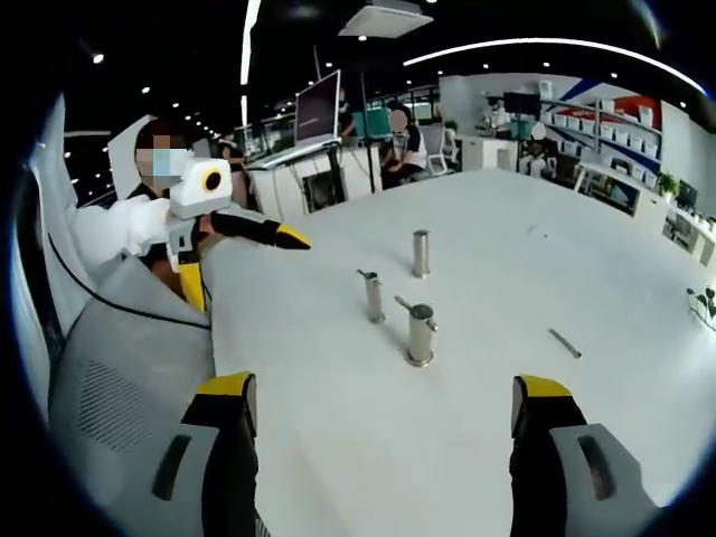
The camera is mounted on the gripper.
Tell me whether the spot at (434,364) is closer to the camera than the spot at (348,270). Reply YES or NO.
YES
What depth does the camera see the spot at (265,131) at, in cm?
372.2cm
From where this photo was taken, how far away is the spot at (255,318), in cm?
29.6cm
